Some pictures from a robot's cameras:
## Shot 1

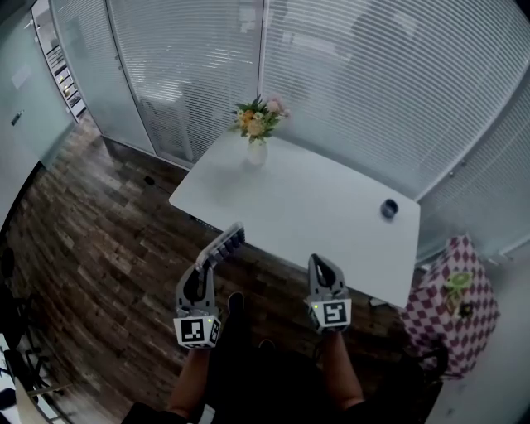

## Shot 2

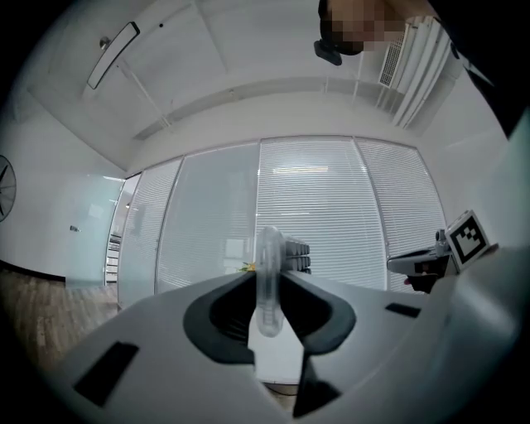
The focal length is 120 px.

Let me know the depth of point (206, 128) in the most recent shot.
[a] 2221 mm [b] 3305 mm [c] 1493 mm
[c] 1493 mm
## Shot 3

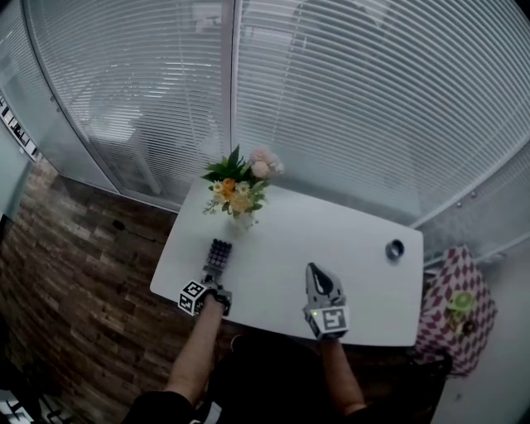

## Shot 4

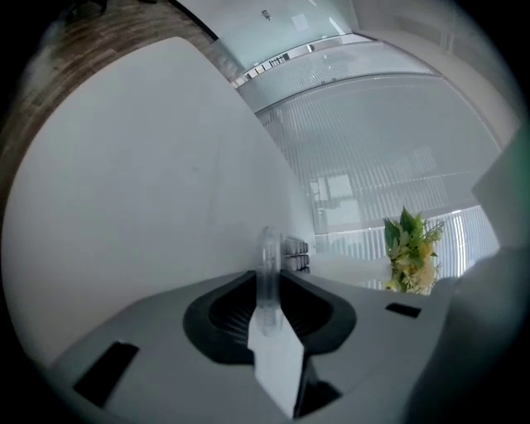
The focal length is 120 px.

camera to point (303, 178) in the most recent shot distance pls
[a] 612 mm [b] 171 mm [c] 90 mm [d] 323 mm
[a] 612 mm
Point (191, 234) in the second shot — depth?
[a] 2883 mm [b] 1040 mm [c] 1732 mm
[b] 1040 mm
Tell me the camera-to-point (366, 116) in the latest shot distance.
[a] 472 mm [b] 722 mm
[a] 472 mm
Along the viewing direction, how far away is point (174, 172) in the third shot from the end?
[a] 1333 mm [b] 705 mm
[a] 1333 mm
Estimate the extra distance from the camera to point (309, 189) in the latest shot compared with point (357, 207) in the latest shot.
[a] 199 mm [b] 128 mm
[b] 128 mm
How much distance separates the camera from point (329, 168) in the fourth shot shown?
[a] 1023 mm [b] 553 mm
[b] 553 mm
